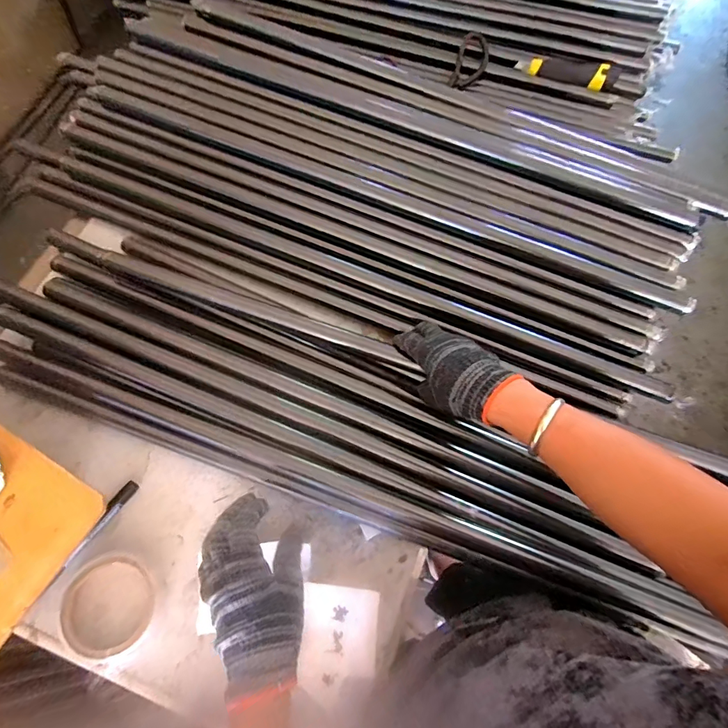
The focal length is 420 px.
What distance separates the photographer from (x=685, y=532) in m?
0.29

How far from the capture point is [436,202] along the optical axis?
1.880 ft

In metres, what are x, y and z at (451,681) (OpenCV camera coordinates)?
(0.067, 0.242, 0.318)

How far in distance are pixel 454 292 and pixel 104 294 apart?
44.6cm

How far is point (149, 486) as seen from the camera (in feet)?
1.54

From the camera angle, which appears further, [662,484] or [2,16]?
[2,16]

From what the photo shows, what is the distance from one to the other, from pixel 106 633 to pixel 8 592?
0.394 feet

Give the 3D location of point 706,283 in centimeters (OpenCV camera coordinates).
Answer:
(111.5, -26.2, 135.8)

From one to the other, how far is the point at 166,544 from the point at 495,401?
379 millimetres

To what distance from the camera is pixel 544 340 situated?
526 mm

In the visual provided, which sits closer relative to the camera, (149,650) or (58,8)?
(149,650)

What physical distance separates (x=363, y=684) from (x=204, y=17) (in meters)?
0.90

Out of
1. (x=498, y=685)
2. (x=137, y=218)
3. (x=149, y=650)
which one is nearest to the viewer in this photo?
(x=498, y=685)

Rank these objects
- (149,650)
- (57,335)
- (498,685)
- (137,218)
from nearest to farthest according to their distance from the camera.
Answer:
(498,685)
(149,650)
(57,335)
(137,218)

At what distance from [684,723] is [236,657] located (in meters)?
0.28

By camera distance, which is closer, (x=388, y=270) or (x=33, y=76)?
(x=388, y=270)

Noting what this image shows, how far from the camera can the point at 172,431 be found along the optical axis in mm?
468

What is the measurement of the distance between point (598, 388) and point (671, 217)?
246 millimetres

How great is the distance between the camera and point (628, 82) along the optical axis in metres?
0.67

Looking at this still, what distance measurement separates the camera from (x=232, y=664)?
324 mm

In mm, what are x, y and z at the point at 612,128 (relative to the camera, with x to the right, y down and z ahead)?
(402, -382, 675)

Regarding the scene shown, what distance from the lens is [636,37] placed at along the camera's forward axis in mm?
665

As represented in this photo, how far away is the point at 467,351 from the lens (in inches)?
17.02
